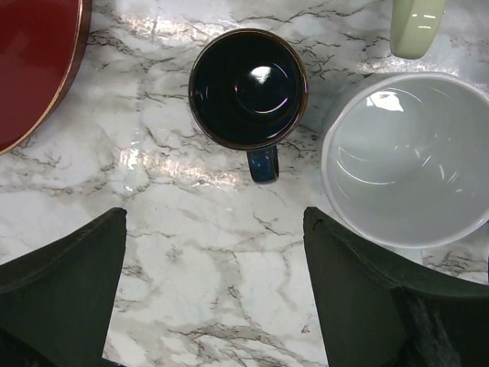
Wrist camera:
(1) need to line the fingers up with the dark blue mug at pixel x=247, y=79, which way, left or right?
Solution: right
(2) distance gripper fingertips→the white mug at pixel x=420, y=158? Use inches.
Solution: 7.0
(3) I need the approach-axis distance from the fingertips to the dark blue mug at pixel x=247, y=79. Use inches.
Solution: 5.2
